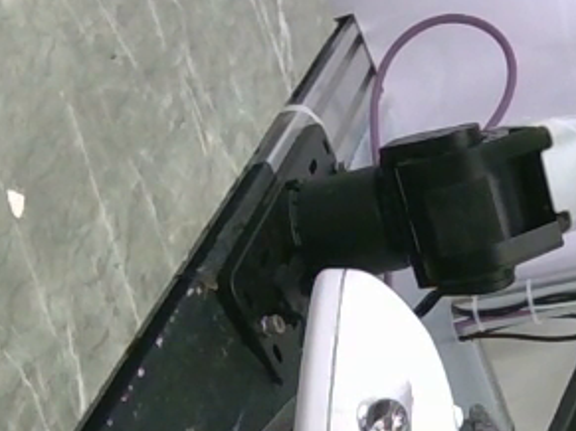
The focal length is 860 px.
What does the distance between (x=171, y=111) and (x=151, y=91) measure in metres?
0.016

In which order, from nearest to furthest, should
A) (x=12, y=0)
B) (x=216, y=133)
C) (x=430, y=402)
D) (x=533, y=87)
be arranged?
(x=430, y=402)
(x=12, y=0)
(x=216, y=133)
(x=533, y=87)

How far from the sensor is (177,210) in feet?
1.366

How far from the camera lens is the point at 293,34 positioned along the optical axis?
0.616 meters

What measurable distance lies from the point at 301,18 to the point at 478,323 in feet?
1.114

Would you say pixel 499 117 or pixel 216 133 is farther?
pixel 499 117

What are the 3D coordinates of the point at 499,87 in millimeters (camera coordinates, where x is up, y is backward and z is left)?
(110, -737, -184)

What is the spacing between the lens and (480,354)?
876 millimetres

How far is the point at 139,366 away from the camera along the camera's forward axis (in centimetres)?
35.7

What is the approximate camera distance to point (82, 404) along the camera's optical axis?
322 mm

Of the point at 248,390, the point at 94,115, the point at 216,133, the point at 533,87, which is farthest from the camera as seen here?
the point at 533,87

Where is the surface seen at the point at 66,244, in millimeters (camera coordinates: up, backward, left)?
(-12, -339, 81)

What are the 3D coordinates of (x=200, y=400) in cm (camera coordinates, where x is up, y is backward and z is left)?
(-8.4, -38.9, 3.8)

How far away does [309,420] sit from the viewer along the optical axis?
0.338 feet

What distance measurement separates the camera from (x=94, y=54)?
0.389 m

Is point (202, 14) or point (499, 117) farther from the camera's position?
point (499, 117)

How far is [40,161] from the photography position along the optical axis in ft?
1.118

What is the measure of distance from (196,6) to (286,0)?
0.142 metres

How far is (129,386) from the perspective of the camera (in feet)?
1.138

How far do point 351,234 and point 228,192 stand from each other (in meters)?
0.069

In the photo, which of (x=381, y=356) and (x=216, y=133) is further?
(x=216, y=133)

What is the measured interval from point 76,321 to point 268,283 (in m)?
0.142
